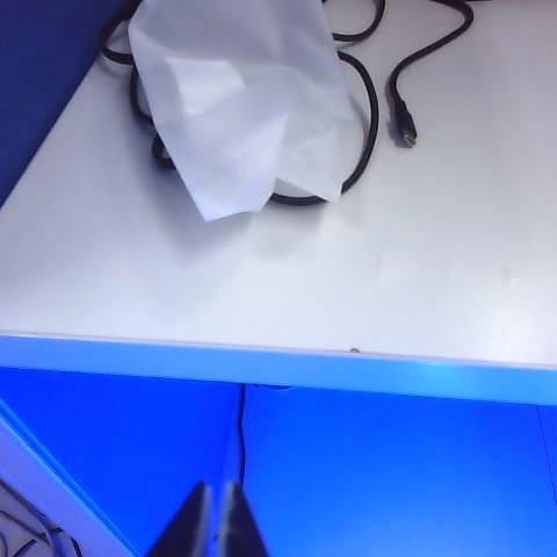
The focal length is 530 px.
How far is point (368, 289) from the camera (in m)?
0.212
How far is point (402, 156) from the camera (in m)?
0.267
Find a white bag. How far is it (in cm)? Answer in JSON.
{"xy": [238, 105], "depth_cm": 23.7}
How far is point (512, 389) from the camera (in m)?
0.193
